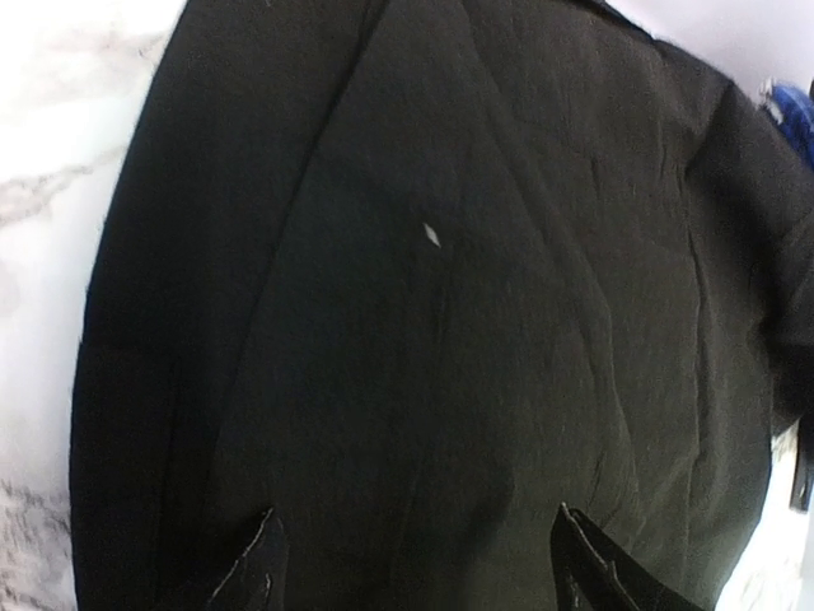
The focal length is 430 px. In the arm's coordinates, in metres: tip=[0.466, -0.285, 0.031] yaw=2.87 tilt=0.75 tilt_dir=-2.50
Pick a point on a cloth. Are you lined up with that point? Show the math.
Cloth: at (453, 267)
Going straight down, the gripper lands at: (400, 525)
Error right in the image ~ 0.014 m
Error up in the image ~ 0.067 m
Image right, in the arm's axes = (cos(yaw), sin(yaw)) = (cos(2.87), sin(2.87)) = (-0.963, 0.268)
Image up, in the arm's axes = (-sin(yaw), cos(yaw)) = (-0.268, -0.963)
Move = error right * image right + error up * image up = 0.014 * (-0.963, 0.268) + 0.067 * (-0.268, -0.963) = (-0.031, -0.061) m
New position = tip + move = (0.466, -0.285) + (-0.031, -0.061) = (0.435, -0.346) m
Distance to move = sqrt((-0.031)**2 + (-0.061)**2) = 0.068 m
Lined up (within 0.02 m)? 0.068 >= 0.02, so no
